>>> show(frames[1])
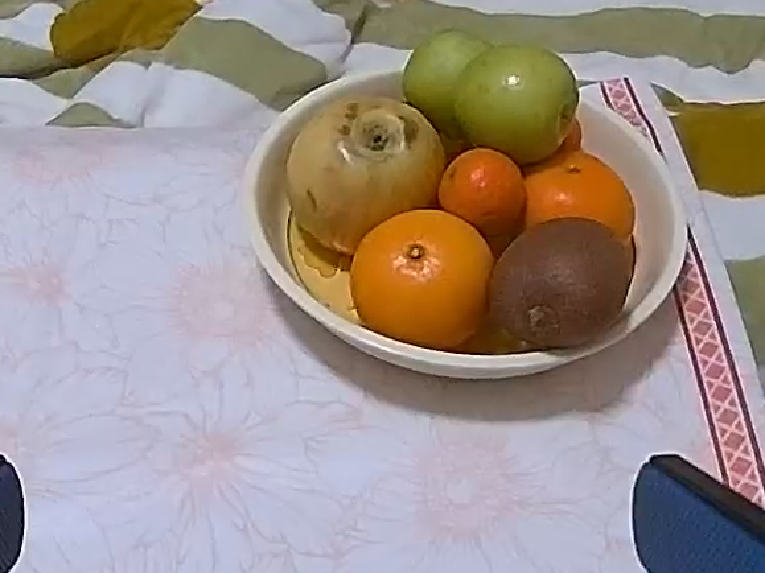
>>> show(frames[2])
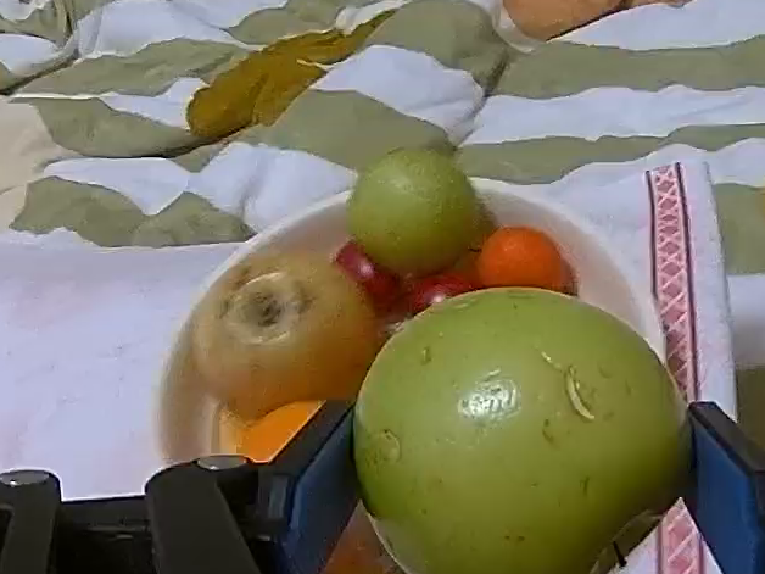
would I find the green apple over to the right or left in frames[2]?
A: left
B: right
B
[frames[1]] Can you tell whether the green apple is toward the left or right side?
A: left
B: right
B
